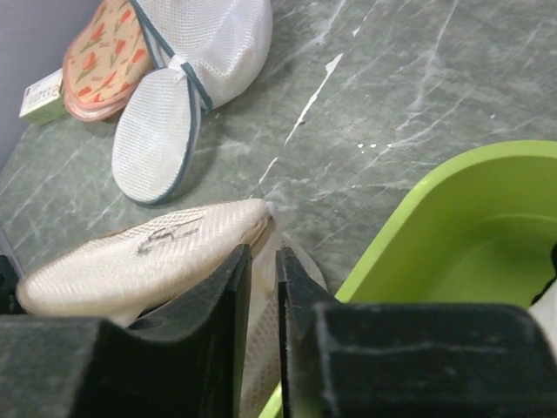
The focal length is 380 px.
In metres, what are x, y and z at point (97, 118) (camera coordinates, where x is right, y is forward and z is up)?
(-0.234, 0.484, 0.116)

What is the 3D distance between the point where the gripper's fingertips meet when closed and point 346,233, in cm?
16.1

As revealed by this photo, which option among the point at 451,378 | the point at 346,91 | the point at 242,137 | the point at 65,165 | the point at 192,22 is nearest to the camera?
the point at 451,378

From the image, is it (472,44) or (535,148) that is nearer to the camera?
(535,148)

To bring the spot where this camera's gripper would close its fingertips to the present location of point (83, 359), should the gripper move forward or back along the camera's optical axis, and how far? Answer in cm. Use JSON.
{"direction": "back", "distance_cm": 11.7}

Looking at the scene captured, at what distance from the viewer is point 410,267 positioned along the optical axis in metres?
0.226

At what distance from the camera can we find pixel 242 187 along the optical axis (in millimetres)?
365

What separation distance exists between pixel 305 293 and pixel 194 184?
0.324 metres

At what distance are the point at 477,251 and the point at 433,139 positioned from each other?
0.298 feet

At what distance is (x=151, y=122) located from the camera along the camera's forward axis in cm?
44.4

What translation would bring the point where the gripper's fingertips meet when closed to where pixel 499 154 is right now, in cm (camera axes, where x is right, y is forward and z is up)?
(11.4, 3.4, 4.5)

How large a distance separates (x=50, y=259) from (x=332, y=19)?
455mm

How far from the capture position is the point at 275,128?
1.198 ft

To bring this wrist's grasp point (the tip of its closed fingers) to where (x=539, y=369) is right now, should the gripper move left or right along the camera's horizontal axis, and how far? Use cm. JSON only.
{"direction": "right", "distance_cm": 2.7}

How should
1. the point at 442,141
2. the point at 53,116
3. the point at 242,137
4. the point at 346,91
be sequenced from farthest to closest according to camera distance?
1. the point at 53,116
2. the point at 242,137
3. the point at 346,91
4. the point at 442,141

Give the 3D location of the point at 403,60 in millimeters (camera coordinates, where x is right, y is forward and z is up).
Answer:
(105, 315, 124)

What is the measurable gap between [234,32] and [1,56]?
0.460 m

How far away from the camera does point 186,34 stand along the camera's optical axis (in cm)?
41.7

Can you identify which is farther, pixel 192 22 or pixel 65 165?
pixel 65 165

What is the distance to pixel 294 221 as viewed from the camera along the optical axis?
0.326 metres

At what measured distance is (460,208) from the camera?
0.707 feet

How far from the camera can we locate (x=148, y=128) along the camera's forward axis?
0.448m

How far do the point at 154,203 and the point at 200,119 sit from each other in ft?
0.348

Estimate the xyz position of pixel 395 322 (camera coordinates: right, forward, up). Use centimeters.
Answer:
(1.0, 3.3, -1.0)

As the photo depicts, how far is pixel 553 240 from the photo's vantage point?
0.218 meters

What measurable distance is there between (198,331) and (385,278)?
16.7 centimetres

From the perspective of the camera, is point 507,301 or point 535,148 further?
point 507,301
